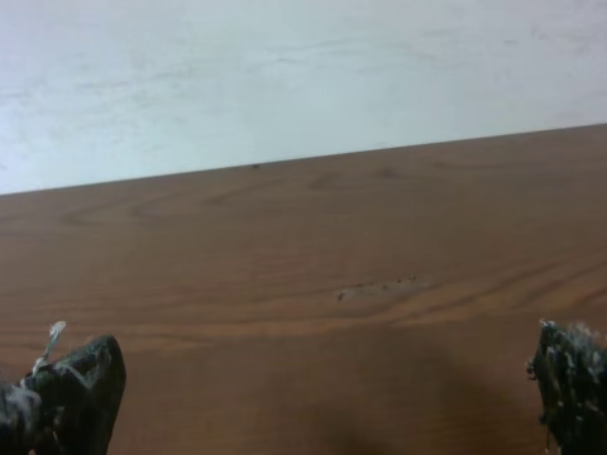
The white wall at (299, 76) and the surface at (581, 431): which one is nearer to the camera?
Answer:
The surface at (581, 431)
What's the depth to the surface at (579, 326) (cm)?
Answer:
28.9 centimetres
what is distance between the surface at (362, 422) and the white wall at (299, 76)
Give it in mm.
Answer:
433 millimetres
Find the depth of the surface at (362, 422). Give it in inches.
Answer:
10.0 inches
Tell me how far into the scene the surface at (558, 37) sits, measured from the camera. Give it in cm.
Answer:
51.7 centimetres
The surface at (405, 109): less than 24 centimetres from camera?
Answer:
No
